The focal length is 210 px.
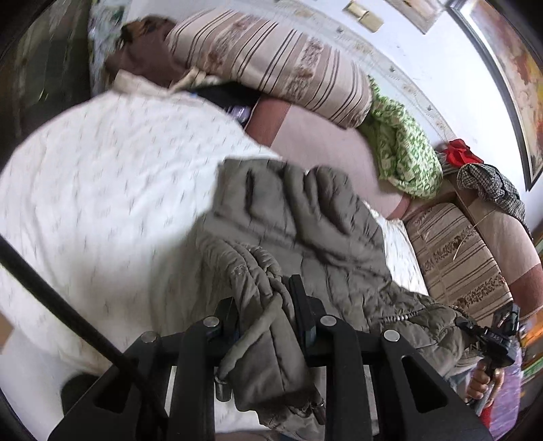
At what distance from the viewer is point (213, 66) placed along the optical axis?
520 mm

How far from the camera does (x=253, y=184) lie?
39.1 cm

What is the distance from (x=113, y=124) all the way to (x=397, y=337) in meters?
0.638

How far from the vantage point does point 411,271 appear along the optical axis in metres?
0.671

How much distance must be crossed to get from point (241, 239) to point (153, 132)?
1.245ft

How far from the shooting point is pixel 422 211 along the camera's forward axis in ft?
2.736

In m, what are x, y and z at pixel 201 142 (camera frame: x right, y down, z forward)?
(-0.182, -0.224, 0.504)

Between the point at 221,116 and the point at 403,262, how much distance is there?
2.744ft

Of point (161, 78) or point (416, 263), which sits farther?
point (416, 263)

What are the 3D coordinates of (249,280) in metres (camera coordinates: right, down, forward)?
(-0.011, 0.028, 0.108)

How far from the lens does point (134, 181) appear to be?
1.095 ft

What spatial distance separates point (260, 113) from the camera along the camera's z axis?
2.132 feet

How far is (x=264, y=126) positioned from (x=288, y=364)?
0.709m

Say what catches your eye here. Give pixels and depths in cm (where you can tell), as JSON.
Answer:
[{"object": "white leaf-print bedspread", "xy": [112, 204], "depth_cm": 28.2}, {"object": "green patterned cloth", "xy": [404, 149], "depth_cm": 61.4}, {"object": "striped bolster", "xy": [272, 64], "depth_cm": 51.4}, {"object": "olive-grey quilted jacket", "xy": [305, 231], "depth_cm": 36.6}, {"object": "striped sofa cushion", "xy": [458, 265]}]

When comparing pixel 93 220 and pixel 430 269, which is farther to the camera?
pixel 430 269

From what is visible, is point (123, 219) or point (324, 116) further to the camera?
point (324, 116)

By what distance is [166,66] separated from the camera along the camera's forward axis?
1.457 feet

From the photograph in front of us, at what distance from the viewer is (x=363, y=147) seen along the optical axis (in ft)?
2.397
